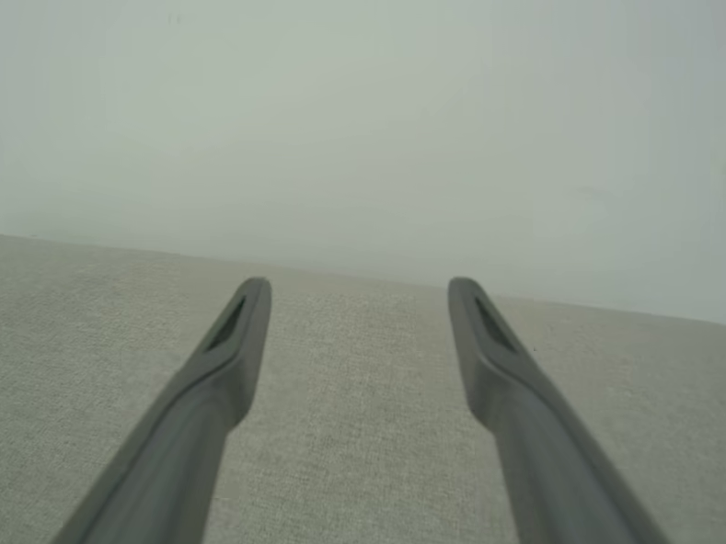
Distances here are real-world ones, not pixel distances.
pixel column 251, row 153 to pixel column 175, row 410 straight line ... 598 mm.
pixel column 698, row 526 depth ... 227 mm.
depth reading for pixel column 251, row 153 ... 626 mm.
est. distance pixel column 366, row 326 to pixel column 106, row 276 ... 268 mm.
d(pixel column 175, row 431, pixel column 631, row 69) ... 602 mm.
pixel column 631, row 69/pixel column 366, row 326 closer to camera ... Pixel column 366, row 326.
